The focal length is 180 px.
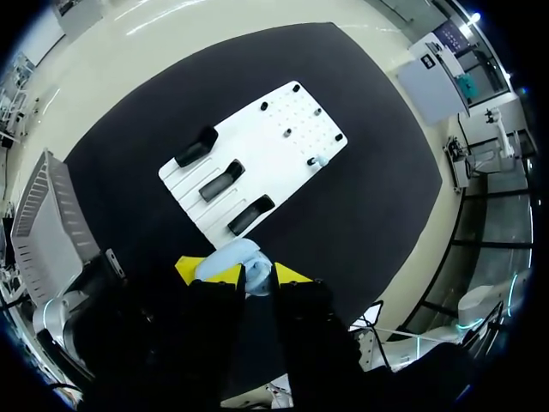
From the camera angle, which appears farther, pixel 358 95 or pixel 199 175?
pixel 358 95

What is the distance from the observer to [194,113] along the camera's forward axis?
0.843 ft

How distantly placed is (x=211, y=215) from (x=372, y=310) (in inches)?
39.59

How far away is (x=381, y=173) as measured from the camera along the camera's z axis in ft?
1.05

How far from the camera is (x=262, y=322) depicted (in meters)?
0.25

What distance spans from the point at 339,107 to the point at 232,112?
0.21 meters

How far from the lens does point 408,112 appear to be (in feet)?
1.23

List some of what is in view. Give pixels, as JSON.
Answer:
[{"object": "case", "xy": [229, 252]}]

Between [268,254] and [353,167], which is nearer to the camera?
[268,254]

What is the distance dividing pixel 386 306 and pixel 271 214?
1.27 meters

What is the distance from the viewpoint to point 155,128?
243 mm

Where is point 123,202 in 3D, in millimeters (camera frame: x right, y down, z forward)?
(-222, 4, 224)

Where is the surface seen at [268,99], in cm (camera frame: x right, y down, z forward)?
(0.6, -17.7, 28.1)

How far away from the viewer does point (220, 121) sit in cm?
26.4

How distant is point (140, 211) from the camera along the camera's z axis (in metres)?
0.23

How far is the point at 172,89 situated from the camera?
9.91 inches

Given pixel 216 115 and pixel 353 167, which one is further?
pixel 353 167

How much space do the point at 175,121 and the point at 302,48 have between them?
33.9 centimetres
